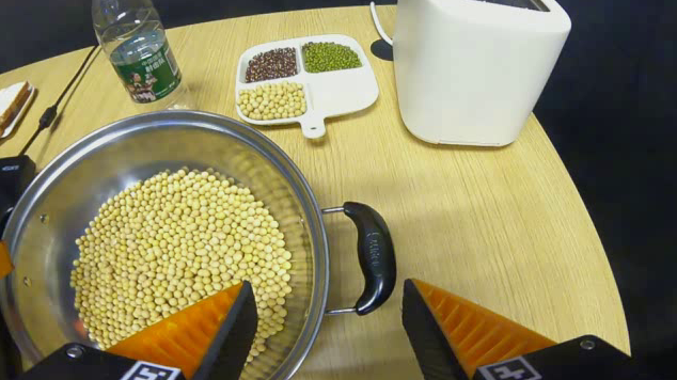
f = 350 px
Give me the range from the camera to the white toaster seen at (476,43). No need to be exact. 8 inches.
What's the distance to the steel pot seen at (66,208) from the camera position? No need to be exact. 9 inches.
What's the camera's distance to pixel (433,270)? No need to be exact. 10 inches.
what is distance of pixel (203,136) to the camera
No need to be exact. 10 inches.
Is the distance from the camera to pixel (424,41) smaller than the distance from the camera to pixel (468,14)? No.
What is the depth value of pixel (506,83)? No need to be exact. 9 inches.
